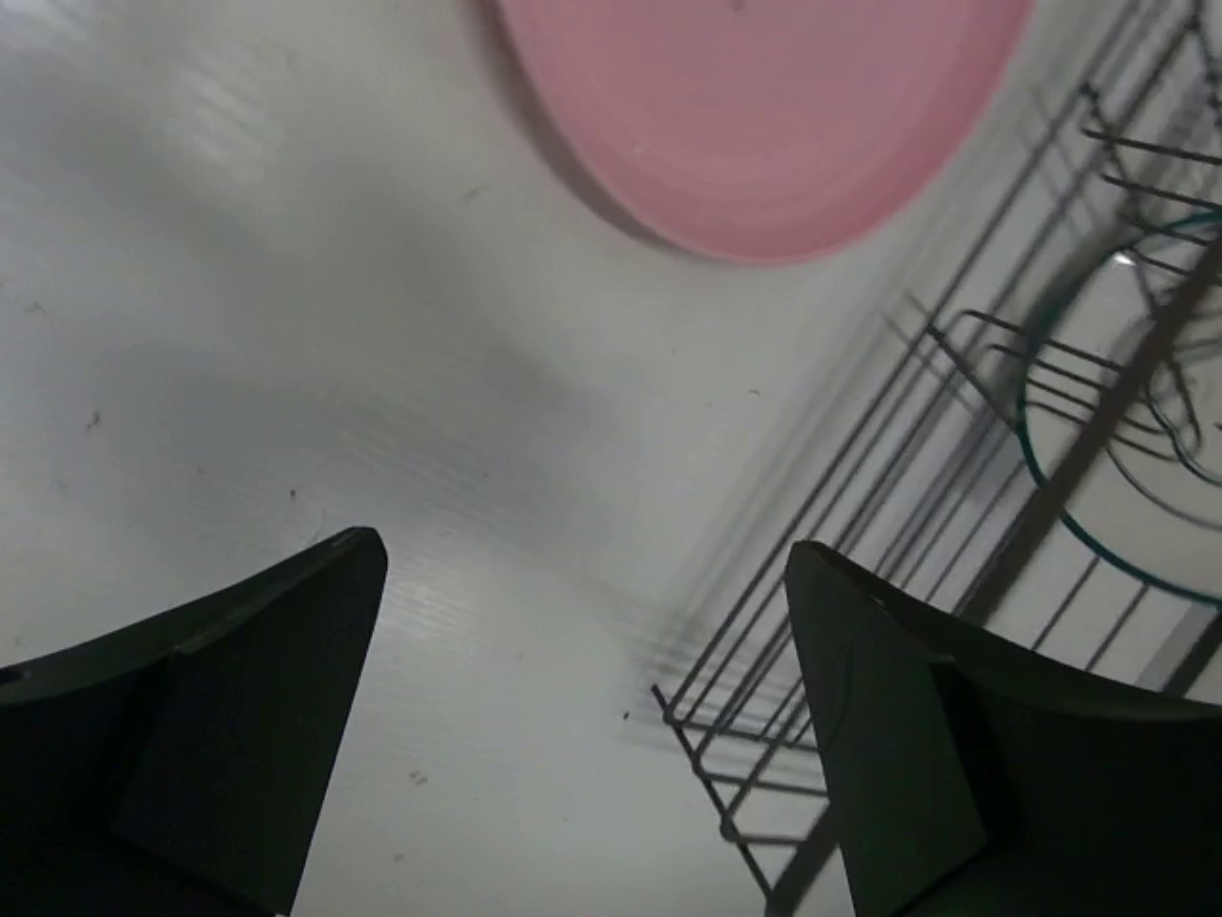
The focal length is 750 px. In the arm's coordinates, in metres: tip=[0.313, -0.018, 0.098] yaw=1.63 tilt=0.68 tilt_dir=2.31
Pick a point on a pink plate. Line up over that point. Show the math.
Pink plate: at (766, 115)
Spot straight below the gripper: (424, 398)
Error right in the picture ≈ 0.121 m
Error up in the picture ≈ 0.073 m
Picture right, in the arm's axes = (cos(yaw), sin(yaw)) = (cos(1.63), sin(1.63)) = (-0.059, 0.998)
Picture up, in the arm's axes = (-sin(yaw), cos(yaw)) = (-0.998, -0.059)
Move = error right × picture right + error up × picture up = 0.121 × (-0.059, 0.998) + 0.073 × (-0.998, -0.059) = (-0.080, 0.116) m
New position = tip + move = (0.313, -0.018) + (-0.080, 0.116) = (0.233, 0.098) m
Length of the move = √((-0.080)² + 0.116²) = 0.141 m
Lined up already (within 0.02 m)? 0.141 ≥ 0.02, so no
